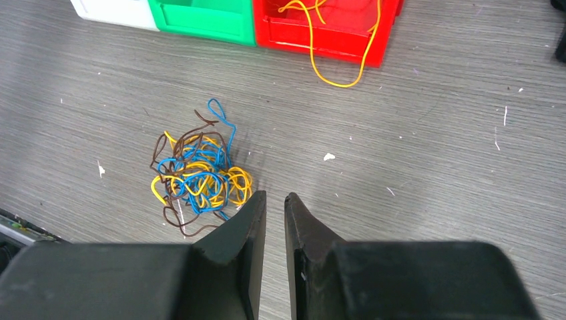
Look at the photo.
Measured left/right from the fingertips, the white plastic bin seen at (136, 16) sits fifteen centimetres to the left.
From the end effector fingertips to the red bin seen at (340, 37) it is seventeen centimetres.
